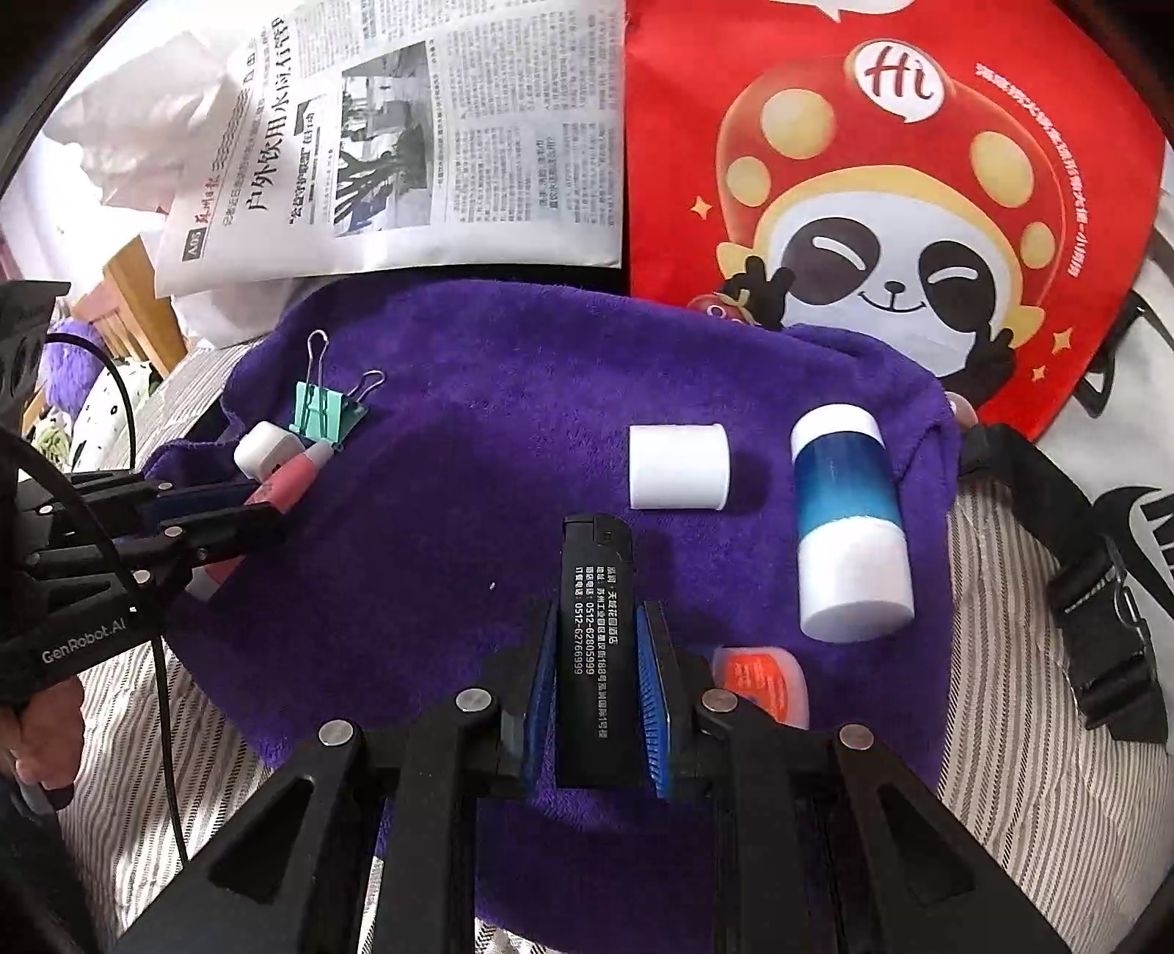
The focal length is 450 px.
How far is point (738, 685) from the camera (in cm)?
10.7
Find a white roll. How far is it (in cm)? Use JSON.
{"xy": [679, 465], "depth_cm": 14.0}
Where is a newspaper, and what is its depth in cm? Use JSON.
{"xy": [430, 133], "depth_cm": 15.1}
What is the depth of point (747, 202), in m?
0.138
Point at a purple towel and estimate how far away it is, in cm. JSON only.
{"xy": [422, 541], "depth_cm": 15.5}
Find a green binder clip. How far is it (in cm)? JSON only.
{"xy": [323, 415], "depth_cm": 18.1}
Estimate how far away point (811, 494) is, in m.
0.132
